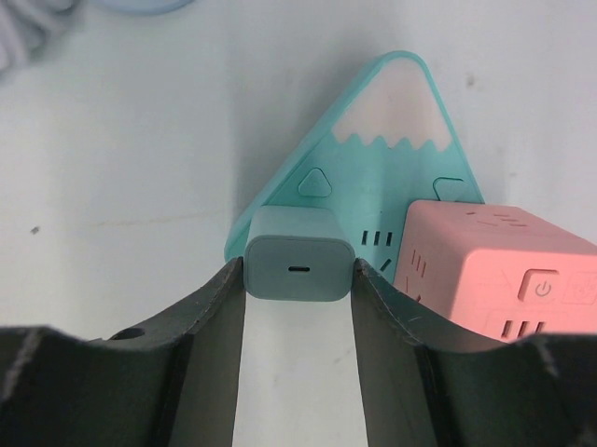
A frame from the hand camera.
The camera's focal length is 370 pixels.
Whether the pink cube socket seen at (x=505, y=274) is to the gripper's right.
yes

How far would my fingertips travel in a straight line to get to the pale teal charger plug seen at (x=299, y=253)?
12 mm

